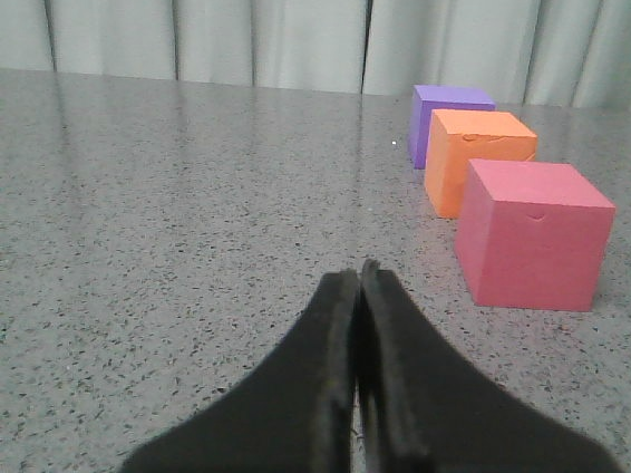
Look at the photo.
At a constant speed, which of the purple cube near (429, 96) or the pink-red cube near (536, 221) would the camera reach sooner if heading straight for it?
the pink-red cube
If this photo were rotated 180 degrees, which side of the pink-red cube near (536, 221) would the purple cube near (429, 96) be on: right or left?
right
Which piece, right or left, would the purple cube near (429, 96) land in if the picture were sliced top to bottom at a point between the pink-red cube near (536, 221) and the purple cube near (429, 96)?
left
If the pink-red cube near (536, 221) is ranked as more distant from the camera than the purple cube near (429, 96), is that ranking wrong or correct?
wrong
